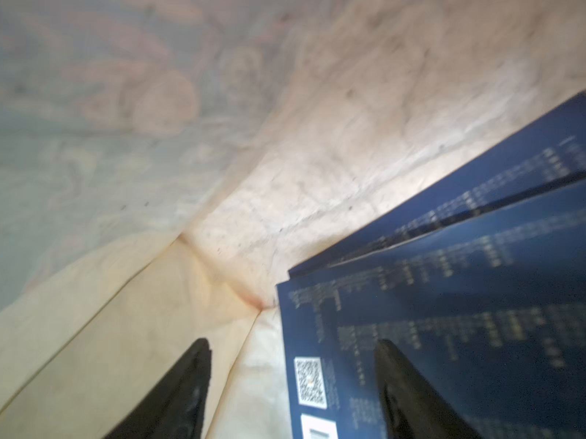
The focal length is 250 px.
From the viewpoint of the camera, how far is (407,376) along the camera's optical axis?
7.5 cm

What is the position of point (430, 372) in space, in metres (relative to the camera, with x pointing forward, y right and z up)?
(0.115, 0.064, -0.066)

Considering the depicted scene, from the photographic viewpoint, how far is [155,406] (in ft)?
0.216

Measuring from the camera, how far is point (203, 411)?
91 mm

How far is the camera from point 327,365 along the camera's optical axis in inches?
6.00

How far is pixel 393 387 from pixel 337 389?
0.077 meters

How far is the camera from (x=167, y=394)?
0.228 feet

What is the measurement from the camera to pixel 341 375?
0.145 m

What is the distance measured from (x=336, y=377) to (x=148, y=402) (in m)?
0.111

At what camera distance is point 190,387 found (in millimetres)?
79

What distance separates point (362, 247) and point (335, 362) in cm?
6.8

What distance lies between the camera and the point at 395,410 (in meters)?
0.082

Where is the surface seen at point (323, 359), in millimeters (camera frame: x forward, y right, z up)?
(155, 19, -82)

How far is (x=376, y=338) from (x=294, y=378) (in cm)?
6.9

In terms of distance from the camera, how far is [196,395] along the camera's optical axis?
85 mm

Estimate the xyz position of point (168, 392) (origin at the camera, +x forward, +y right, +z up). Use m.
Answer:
(0.070, -0.035, -0.046)
